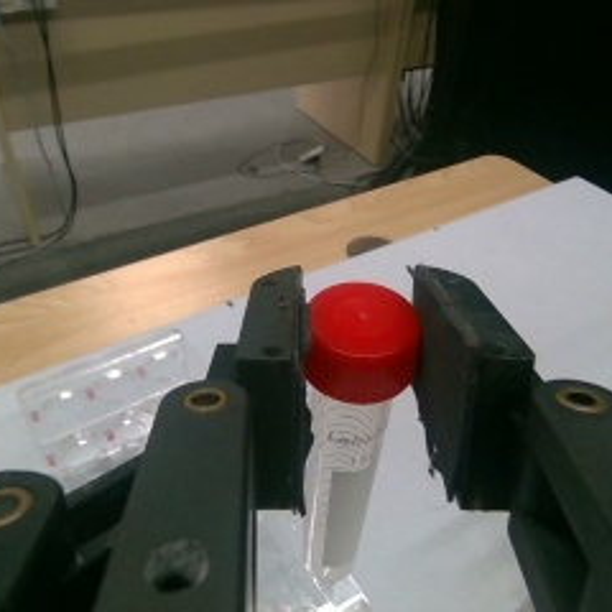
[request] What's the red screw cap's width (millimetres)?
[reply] Just about 17 millimetres.
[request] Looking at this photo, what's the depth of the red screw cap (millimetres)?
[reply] Roughly 90 millimetres.
